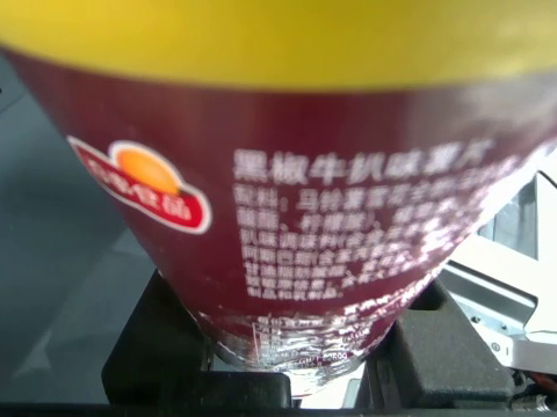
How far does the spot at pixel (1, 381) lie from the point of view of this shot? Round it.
About 8 inches.
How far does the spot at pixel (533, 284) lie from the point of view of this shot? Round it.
About 15 inches.
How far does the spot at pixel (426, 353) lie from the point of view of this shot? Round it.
About 3 inches.
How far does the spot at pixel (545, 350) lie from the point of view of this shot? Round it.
About 14 inches.
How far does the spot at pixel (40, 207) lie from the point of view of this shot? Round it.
About 10 inches.
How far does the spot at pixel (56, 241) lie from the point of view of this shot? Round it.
About 10 inches.
